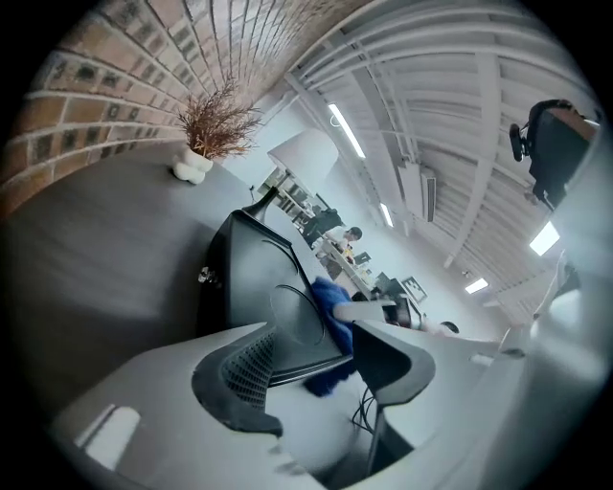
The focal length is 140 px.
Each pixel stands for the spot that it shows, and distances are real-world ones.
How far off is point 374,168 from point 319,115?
1770 millimetres

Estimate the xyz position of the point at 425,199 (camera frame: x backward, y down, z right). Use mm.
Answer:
(-2324, -940, 2292)

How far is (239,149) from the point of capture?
33.0cm

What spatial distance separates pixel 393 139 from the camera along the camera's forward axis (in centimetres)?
196.5

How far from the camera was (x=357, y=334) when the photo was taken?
0.098 m

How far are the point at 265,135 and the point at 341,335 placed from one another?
377.9 cm

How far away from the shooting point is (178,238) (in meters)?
0.182

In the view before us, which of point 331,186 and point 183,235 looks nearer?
point 183,235

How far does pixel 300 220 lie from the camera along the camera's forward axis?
12.282 ft

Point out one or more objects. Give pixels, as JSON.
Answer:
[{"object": "black tray", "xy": [258, 286]}]

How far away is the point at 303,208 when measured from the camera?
350.6 centimetres

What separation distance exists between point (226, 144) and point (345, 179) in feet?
13.525

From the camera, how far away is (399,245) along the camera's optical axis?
4.079m

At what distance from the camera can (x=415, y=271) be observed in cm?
366.2

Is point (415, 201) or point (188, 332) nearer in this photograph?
point (188, 332)

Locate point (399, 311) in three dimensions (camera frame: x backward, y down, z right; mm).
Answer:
(-195, 102, 143)

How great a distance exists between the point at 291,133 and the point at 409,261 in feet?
15.466

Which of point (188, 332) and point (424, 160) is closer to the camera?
point (188, 332)
